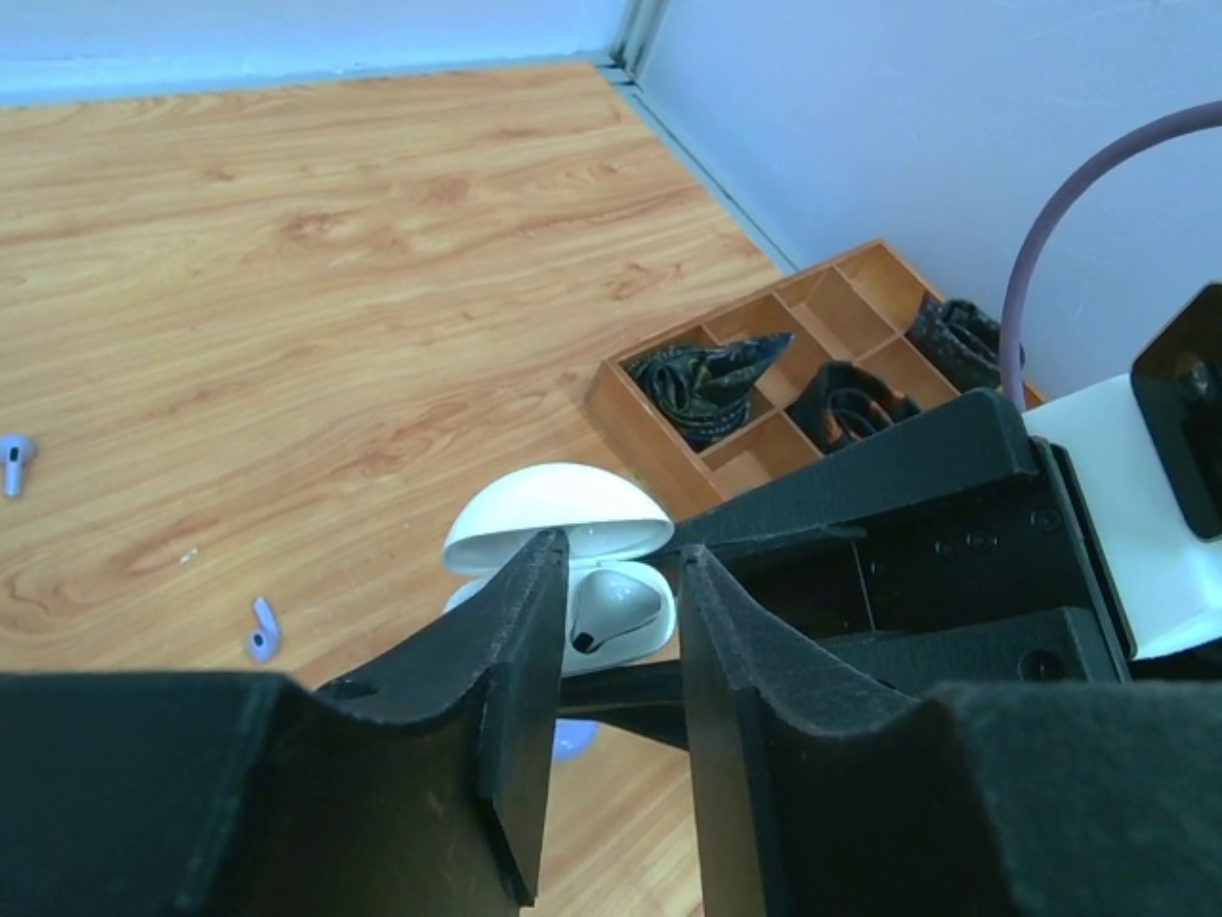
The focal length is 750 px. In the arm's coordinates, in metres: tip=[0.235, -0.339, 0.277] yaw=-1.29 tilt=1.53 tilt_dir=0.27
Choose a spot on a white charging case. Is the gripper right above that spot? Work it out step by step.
White charging case: pixel (613, 524)
Going straight down, the gripper lands at: (606, 575)
Gap right in the picture: about -0.002 m
Gap up in the picture: about 0.005 m
Picture right, in the arm's axes = (cos(yaw), sin(yaw)) = (cos(-1.29), sin(-1.29)) = (0.277, -0.961)
Picture up, in the arm's axes = (-sin(yaw), cos(yaw)) = (0.961, 0.277)
Move = gap right * picture right + gap up * picture up = -0.002 * (0.277, -0.961) + 0.005 * (0.961, 0.277) = (0.004, 0.003) m
Goal = tip + move = (0.235, -0.339) + (0.004, 0.003) = (0.239, -0.336) m
Distance to move = sqrt(0.004^2 + 0.003^2) = 0.005 m
Lined up (within 0.02 m)? 0.005 < 0.02, so yes
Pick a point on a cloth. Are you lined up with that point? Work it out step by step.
Cloth: pixel (846, 402)
Going straight down, the gripper lands at: (606, 575)
Gap right in the picture: about 0.225 m
Gap up in the picture: about 0.280 m
Picture right, in the arm's axes = (cos(yaw), sin(yaw)) = (cos(-1.29), sin(-1.29)) = (0.277, -0.961)
Picture up, in the arm's axes = (-sin(yaw), cos(yaw)) = (0.961, 0.277)
Move = gap right * picture right + gap up * picture up = 0.225 * (0.277, -0.961) + 0.280 * (0.961, 0.277) = (0.331, -0.139) m
Goal = tip + move = (0.235, -0.339) + (0.331, -0.139) = (0.566, -0.478) m
Distance to move = sqrt(0.331^2 + (-0.139)^2) = 0.359 m
Lined up (within 0.02 m)? 0.359 >= 0.02, so no
